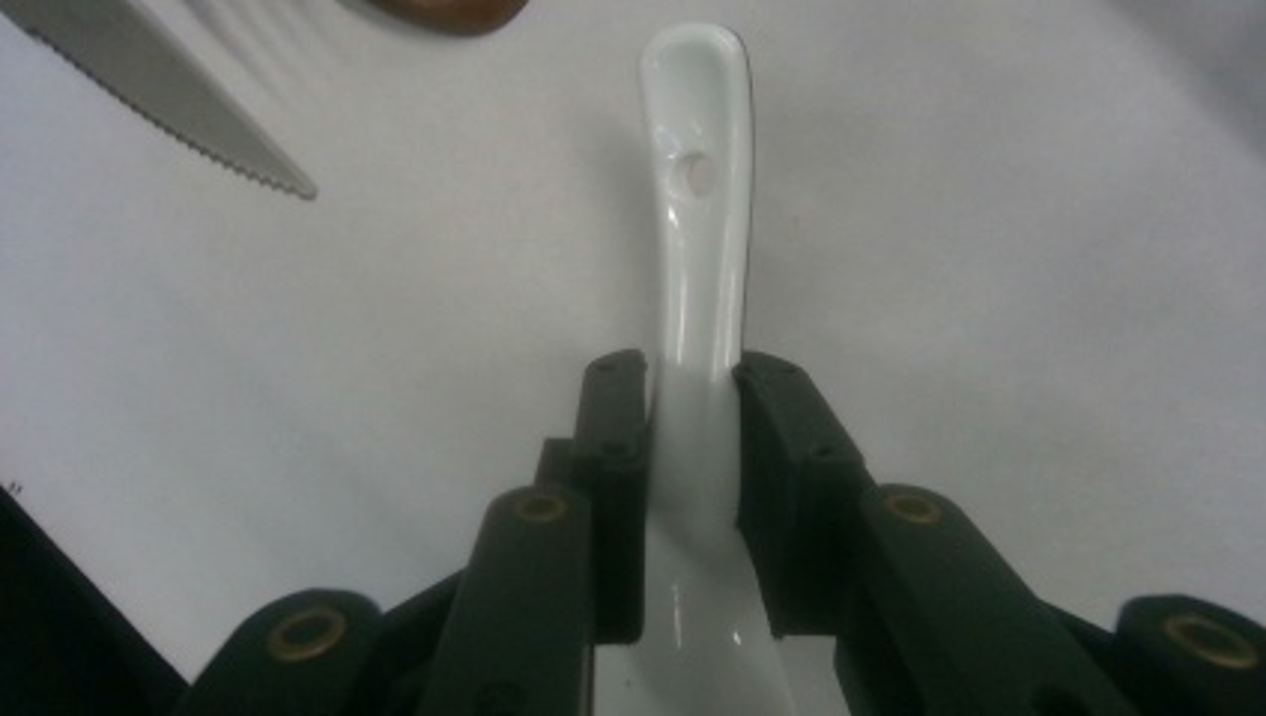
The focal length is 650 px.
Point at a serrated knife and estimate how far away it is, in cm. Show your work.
Position in the image: (103, 34)
Edge pixels: (146, 114), (186, 58)
Size in the image = sqrt((186 - 146)^2 + (114 - 58)^2) = 69 px
Physical size ≈ 1.4 cm
Distance from the camera = focal length * physical size / size in the image = 650 * 1.4 / 69 = 13.2 cm
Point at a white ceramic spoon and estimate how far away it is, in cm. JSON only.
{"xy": [700, 666], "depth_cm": 9.7}
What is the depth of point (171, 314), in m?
0.135
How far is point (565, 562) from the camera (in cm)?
6.2
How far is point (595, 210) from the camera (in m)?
0.127
